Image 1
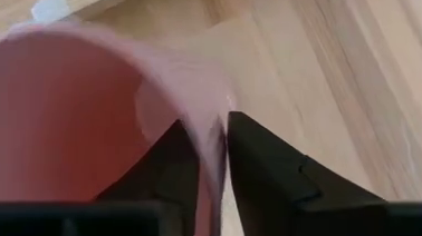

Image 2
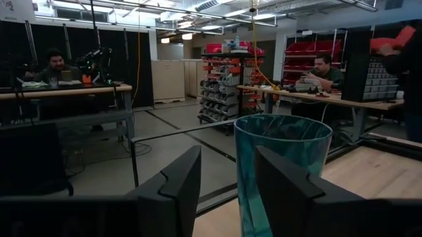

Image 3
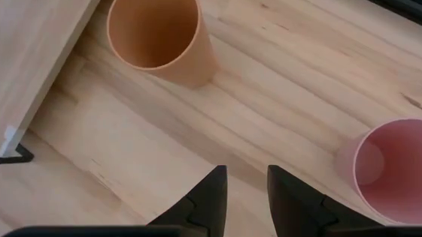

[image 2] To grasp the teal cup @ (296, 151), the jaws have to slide right.
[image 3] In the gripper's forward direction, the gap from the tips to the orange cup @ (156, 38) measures 18.9 cm.
